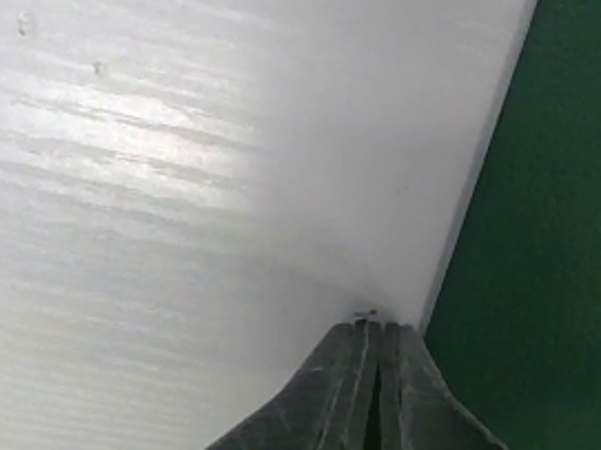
Query: camera to the point at (573,131) distance pls
Use cm.
Result: Looks like 13.3 centimetres.
Query: Does the gap between the lens and the dinner table at (32,34) exceed 6 centimetres? Reply YES or NO.
Result: YES
Query: Range to the point at (384,275), in cm?
Result: 14.6 centimetres or so.
Query: What is the distance between the camera and the point at (395,229), in cm?
Result: Roughly 14.2 centimetres from the viewpoint.
